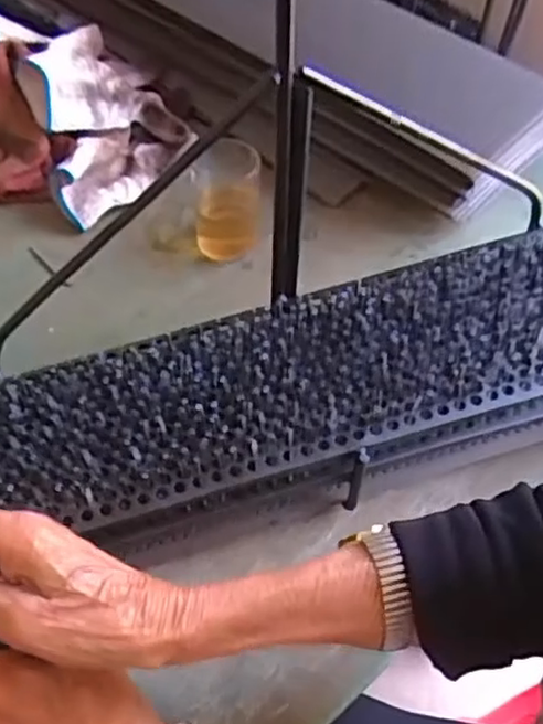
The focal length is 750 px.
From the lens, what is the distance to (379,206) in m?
0.73

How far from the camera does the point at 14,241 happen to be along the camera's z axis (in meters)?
0.70

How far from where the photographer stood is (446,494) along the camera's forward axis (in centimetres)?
54.1

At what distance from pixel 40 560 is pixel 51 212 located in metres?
0.48

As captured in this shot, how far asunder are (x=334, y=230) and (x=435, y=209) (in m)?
0.09

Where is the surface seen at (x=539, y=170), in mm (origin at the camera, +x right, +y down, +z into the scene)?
(242, -166, 760)

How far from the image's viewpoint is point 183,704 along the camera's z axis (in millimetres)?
430

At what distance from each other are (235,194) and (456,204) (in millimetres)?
193

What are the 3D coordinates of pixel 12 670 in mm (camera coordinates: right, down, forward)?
(-129, 152, 342)

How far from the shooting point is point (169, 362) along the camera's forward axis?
0.51 metres

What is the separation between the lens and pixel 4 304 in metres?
0.67

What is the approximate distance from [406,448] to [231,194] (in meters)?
0.32

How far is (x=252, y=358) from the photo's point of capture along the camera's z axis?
50.6 cm

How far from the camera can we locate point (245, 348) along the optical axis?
0.51 m

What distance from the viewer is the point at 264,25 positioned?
91.6 centimetres

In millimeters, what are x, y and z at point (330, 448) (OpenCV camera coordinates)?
(36, 57, 474)
